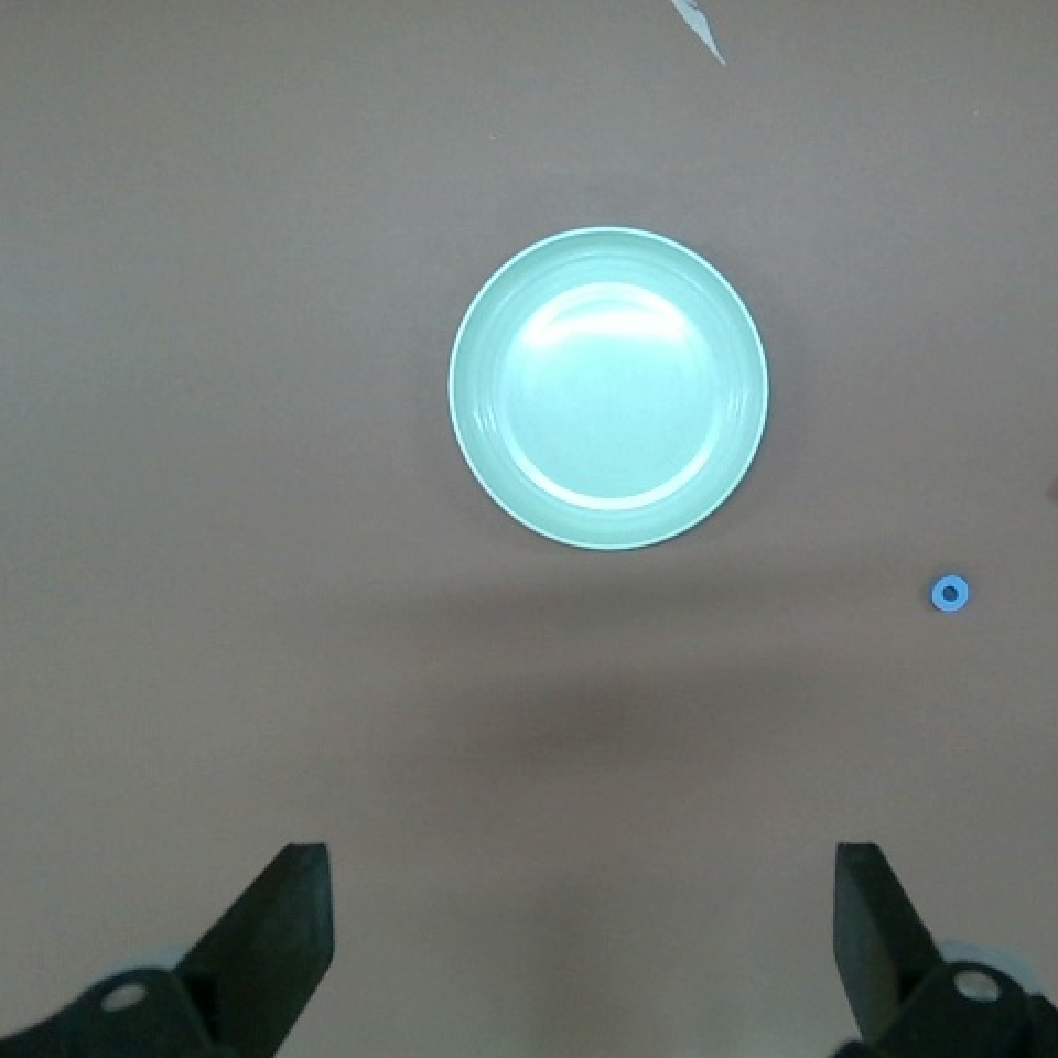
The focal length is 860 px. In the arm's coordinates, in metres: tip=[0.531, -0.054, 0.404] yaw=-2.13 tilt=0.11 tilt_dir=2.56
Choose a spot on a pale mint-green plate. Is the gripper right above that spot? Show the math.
Pale mint-green plate: pixel (611, 384)
Where the gripper would land: (624, 514)
Gap right in the picture ~ -0.005 m
Gap up in the picture ~ 0.082 m
Picture right, in the arm's axes = (cos(yaw), sin(yaw)) = (cos(-2.13), sin(-2.13)) = (-0.531, -0.848)
Picture up, in the arm's axes = (-sin(yaw), cos(yaw)) = (0.848, -0.531)
Move = gap right * picture right + gap up * picture up = -0.005 * (-0.531, -0.848) + 0.082 * (0.848, -0.531) = (0.072, -0.039) m
Goal = tip + move = (0.531, -0.054) + (0.072, -0.039) = (0.603, -0.093) m
Length of the move = sqrt(0.072**2 + (-0.039)**2) = 0.082 m
Lined up (within 0.02 m)? 0.082 >= 0.02, so no
